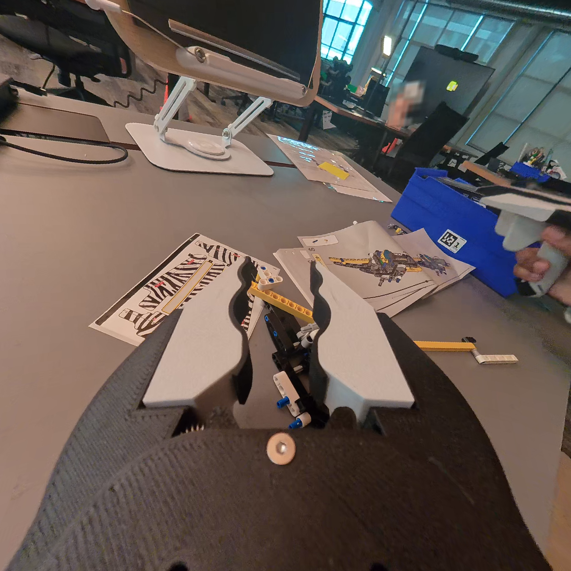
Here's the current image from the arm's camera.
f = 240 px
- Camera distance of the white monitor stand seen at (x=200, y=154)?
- 40.9 cm
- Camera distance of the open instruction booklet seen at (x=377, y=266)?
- 32.7 cm
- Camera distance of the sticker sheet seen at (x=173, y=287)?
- 21.2 cm
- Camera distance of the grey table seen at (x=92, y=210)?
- 24.4 cm
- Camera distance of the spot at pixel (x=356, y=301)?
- 9.9 cm
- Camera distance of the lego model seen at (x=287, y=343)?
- 19.3 cm
